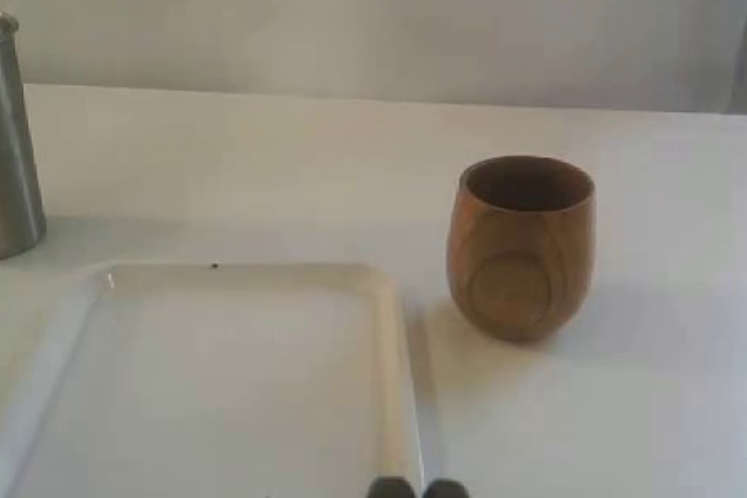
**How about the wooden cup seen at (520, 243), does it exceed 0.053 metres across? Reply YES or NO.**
YES

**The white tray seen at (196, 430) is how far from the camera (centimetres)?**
39 centimetres

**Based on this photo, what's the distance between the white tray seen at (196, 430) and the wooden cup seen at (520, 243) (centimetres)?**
18 centimetres

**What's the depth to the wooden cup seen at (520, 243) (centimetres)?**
41 centimetres

